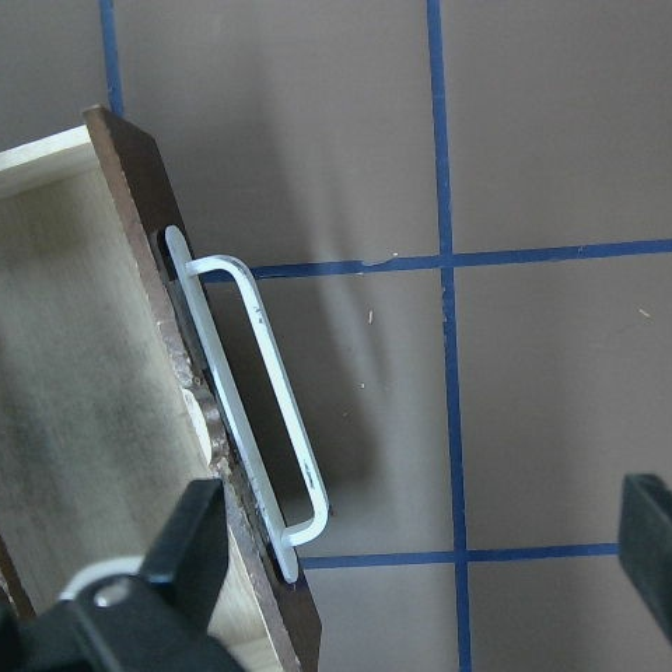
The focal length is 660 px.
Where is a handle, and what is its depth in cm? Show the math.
Location: (284, 538)
Opposite edges: (208, 256), (306, 542)
Apparent size = √((306 − 208)² + (542 − 256)²) = 302 px
Actual size ≈ 16.1 cm
Depth = focal length × actual size ÷ apparent size = 660 × 16.1 ÷ 302 = 35.2 cm
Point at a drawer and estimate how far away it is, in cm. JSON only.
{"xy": [70, 413], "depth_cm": 38.2}
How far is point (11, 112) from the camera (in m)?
0.479
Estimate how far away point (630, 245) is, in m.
0.479
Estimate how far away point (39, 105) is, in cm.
47.8
